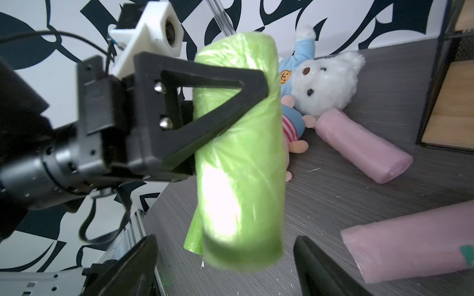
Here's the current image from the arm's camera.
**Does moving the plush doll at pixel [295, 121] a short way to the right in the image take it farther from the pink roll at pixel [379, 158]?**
No

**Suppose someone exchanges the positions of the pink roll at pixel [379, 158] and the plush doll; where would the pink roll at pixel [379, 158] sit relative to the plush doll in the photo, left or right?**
Left

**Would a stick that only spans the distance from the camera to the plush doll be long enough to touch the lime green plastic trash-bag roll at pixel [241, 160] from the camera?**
Yes

